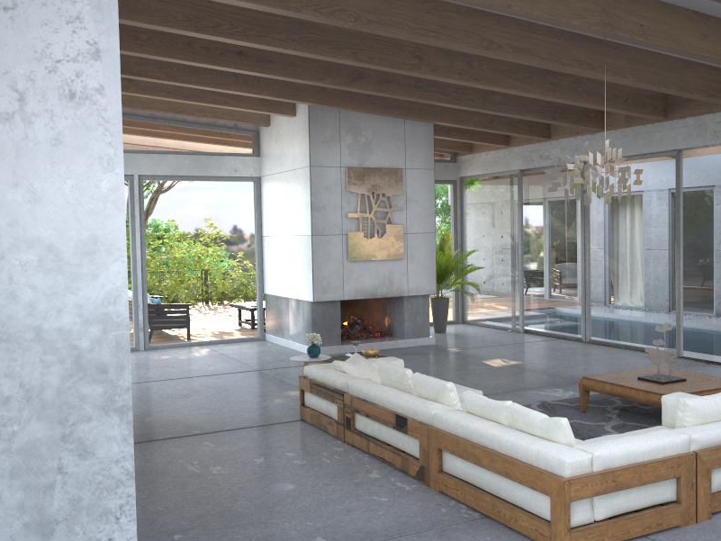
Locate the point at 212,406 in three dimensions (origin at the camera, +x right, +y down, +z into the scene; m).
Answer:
(-1.50, 1.38, 8.19)

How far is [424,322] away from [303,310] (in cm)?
191

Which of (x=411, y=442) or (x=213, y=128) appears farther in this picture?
(x=213, y=128)

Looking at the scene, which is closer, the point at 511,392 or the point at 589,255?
the point at 511,392

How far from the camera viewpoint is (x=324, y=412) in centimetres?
702

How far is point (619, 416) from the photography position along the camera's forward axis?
7.18 meters

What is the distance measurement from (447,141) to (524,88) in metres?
4.88

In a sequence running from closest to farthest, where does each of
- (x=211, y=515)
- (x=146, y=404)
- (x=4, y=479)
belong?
1. (x=4, y=479)
2. (x=211, y=515)
3. (x=146, y=404)

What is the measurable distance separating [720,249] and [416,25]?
983 centimetres

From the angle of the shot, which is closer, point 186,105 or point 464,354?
point 464,354

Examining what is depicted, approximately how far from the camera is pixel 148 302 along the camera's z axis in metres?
12.5

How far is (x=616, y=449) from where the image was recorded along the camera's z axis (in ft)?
14.2

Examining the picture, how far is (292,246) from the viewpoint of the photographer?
39.2 feet

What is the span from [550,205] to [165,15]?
7.25 metres

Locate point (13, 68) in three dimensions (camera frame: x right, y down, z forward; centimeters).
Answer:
(-90, -52, 211)

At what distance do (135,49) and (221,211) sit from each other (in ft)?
15.4

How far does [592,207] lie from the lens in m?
11.8

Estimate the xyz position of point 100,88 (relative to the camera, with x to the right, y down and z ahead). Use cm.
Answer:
(-71, -49, 220)

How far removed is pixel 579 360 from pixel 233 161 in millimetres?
6258

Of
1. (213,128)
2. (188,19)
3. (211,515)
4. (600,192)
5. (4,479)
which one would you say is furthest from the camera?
(213,128)

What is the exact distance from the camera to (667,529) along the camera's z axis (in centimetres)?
448

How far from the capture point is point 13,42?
211 cm

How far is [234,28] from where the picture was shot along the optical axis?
7.69 meters
